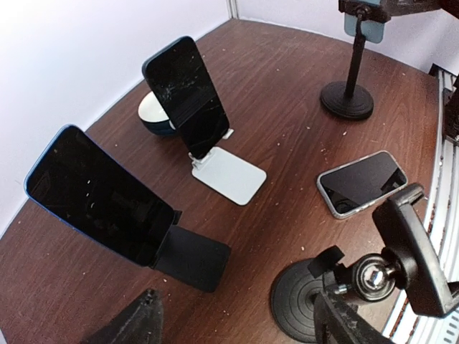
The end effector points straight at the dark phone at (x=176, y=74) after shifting 66 mm left and 91 mm up.
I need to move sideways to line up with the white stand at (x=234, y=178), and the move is 5 mm left.
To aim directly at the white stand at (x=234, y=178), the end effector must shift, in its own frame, down.
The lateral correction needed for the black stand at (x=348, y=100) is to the right.
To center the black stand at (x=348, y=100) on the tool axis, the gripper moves 214 mm right and 54 mm up.
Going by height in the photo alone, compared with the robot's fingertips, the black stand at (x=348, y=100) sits higher.
